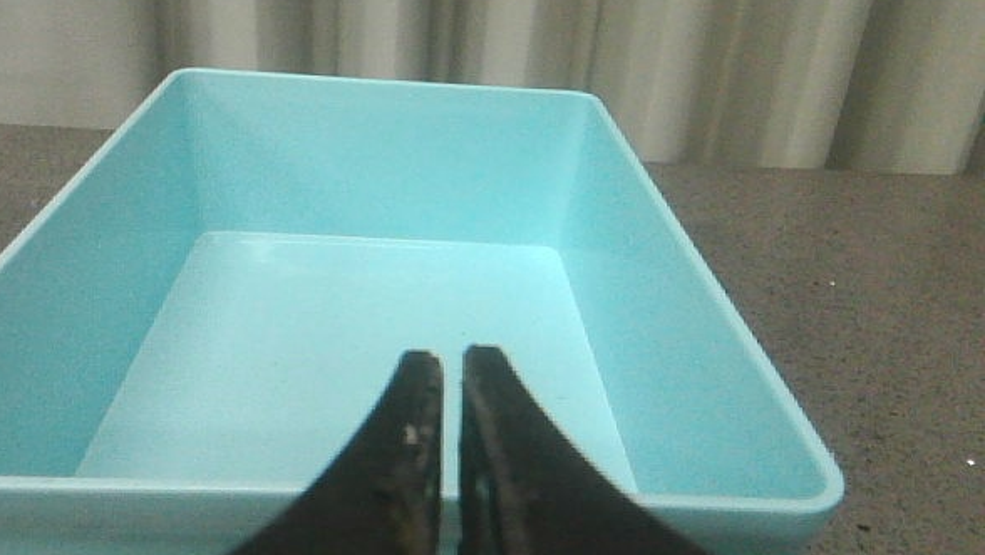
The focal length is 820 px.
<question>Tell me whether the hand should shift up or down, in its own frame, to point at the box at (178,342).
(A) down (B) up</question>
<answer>(A)</answer>
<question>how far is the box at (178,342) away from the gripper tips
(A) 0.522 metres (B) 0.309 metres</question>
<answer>(B)</answer>
